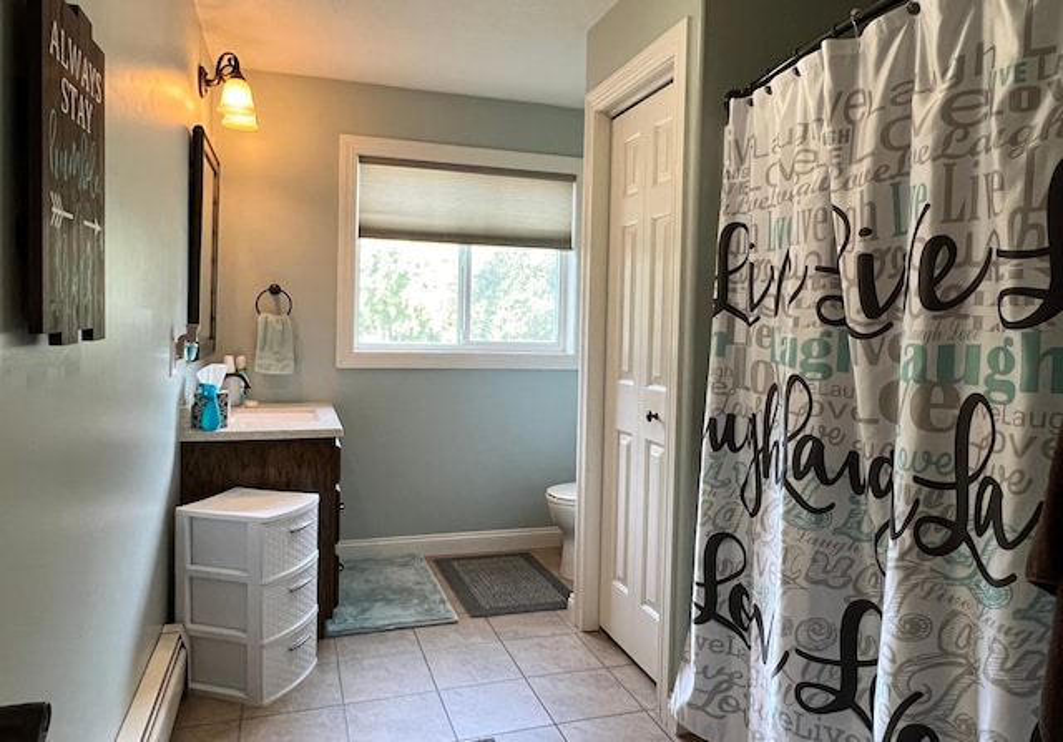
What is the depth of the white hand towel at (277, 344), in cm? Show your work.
Endpoints: (274, 314), (274, 375)
Physical size ~ 29.2 cm
Apparent size = 375 - 314 = 61 px
Focal length ~ 730 px
Distance = focal length * physical size / apparent size = 730 * 29.2 / 61 = 349.4 cm
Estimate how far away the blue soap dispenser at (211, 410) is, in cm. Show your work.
Endpoints: (211, 383), (209, 431)
Physical size ~ 17.7 cm
Apparent size = sqrt((211 - 209)**2 + (431 - 383)**2) = 48 px
Distance = focal length * physical size / apparent size = 730 * 17.7 / 48 = 269.2 cm
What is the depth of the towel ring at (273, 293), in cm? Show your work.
Endpoints: (254, 299), (292, 299)
Physical size ~ 18.5 cm
Apparent size = 292 - 254 = 38 px
Distance = focal length * physical size / apparent size = 730 * 18.5 / 38 = 355.4 cm
